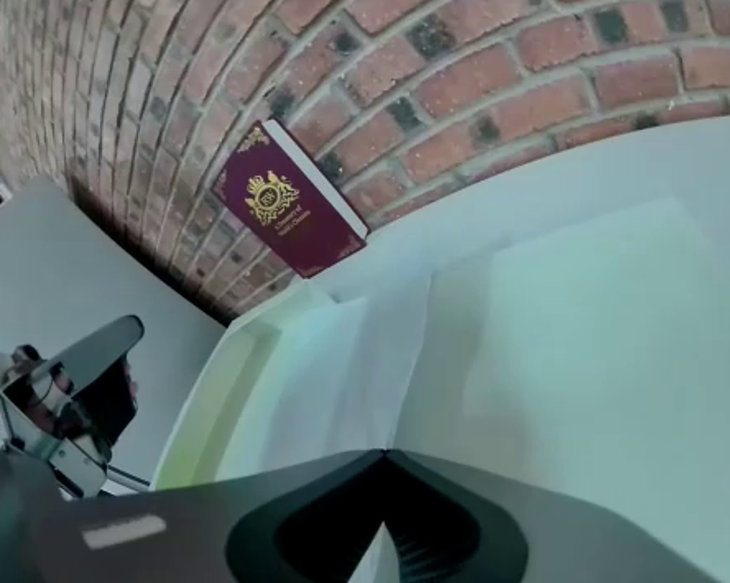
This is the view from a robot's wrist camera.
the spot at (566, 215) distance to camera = 16.1 centimetres.
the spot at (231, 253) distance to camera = 54.7 centimetres.
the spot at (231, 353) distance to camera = 35.5 centimetres.
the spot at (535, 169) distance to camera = 22.8 centimetres.
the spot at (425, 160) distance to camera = 29.2 centimetres.
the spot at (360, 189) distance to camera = 34.9 centimetres.
